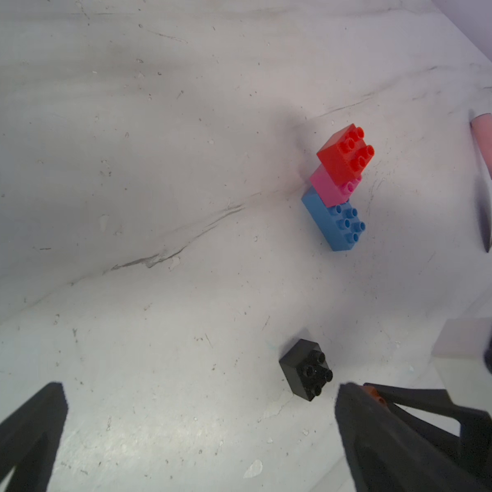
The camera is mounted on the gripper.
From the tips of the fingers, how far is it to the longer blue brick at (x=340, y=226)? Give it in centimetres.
Around 21.6 centimetres, I'd say.
